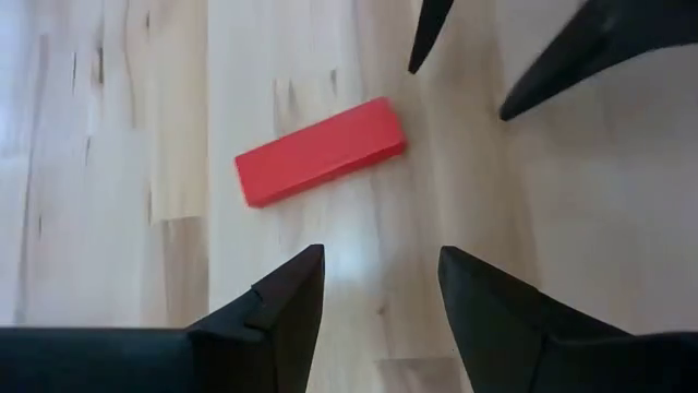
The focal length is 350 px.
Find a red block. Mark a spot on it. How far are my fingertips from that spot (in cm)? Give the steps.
Where the fingertips would meet: at (385, 261), depth ≈ 11.0 cm
Red block: at (354, 140), depth ≈ 18.5 cm
Ahead = object depth - fingertip depth = 18.5 - 11.0 = 7.5 cm
Right of the fingertips ≈ -0.9 cm
Down from the fingertips ≈ -5.0 cm
Distance = √(ahead² + right² + down²) = √(7.5² + (-0.9)² + (-5.0)²) = 9.1 cm
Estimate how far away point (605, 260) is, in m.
0.165
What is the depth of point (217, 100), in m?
0.217
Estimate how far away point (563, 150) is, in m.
0.177
